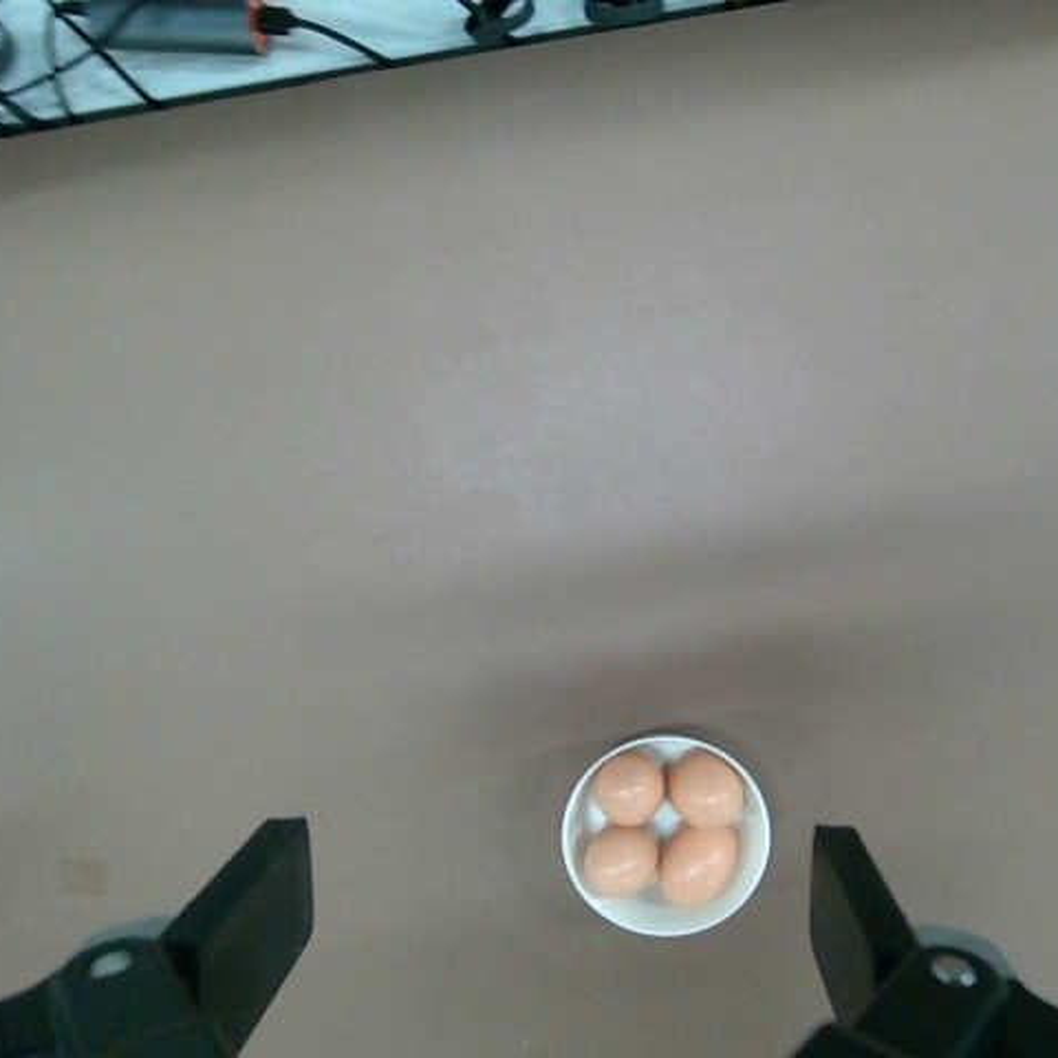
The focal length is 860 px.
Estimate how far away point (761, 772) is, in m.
0.533
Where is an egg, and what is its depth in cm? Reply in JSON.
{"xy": [699, 858], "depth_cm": 49.0}
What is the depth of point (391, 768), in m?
0.534
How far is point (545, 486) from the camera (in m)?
0.522
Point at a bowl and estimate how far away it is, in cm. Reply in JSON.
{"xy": [646, 913], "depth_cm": 50.5}
